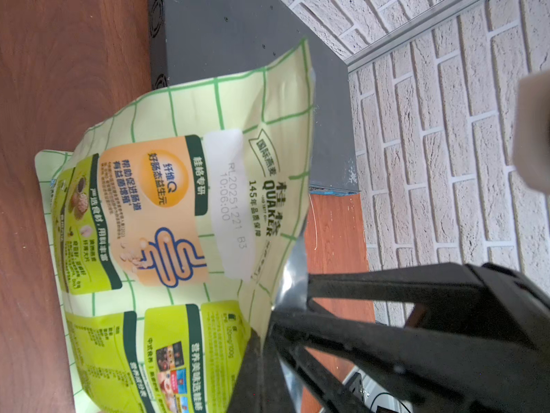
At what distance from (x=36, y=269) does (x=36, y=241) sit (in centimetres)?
2.0

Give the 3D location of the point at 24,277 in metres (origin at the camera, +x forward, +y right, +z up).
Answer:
(0.165, -0.193, -0.051)

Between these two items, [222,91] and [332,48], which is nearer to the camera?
[222,91]

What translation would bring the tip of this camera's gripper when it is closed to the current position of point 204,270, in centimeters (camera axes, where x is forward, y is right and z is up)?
(4.0, -3.7, 1.7)

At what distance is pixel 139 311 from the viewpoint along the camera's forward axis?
0.141 metres

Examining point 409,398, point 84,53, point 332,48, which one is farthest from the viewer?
point 332,48

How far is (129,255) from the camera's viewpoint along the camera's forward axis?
0.138m

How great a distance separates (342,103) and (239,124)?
0.476 m

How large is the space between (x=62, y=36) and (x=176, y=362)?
0.902 feet

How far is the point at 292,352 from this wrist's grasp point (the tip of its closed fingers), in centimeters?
1.3

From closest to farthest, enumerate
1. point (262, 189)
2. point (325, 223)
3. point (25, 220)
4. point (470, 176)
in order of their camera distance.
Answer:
point (262, 189) → point (25, 220) → point (325, 223) → point (470, 176)

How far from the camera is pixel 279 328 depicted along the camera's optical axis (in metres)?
0.098

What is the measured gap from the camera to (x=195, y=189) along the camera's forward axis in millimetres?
127

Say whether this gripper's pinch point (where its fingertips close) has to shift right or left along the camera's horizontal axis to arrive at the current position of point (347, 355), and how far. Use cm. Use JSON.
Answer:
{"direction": "right", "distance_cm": 3.2}

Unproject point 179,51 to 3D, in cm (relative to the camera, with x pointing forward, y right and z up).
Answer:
(23.8, -9.9, 15.0)

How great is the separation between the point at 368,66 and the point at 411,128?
204 mm

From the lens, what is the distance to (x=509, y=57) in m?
0.502

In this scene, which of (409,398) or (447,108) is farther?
(447,108)

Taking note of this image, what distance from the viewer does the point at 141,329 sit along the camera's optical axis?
0.459ft

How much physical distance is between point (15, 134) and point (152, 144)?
142mm

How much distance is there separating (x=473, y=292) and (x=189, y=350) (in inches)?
5.83

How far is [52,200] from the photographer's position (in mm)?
176

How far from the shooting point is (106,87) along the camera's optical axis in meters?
0.222

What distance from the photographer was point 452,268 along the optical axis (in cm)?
11.6

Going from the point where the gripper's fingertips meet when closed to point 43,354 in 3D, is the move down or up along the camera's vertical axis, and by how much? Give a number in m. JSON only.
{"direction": "down", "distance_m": 0.055}

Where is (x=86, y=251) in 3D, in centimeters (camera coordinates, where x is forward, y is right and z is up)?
(14.5, -12.5, -2.8)

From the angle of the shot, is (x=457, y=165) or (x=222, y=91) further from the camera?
(x=457, y=165)
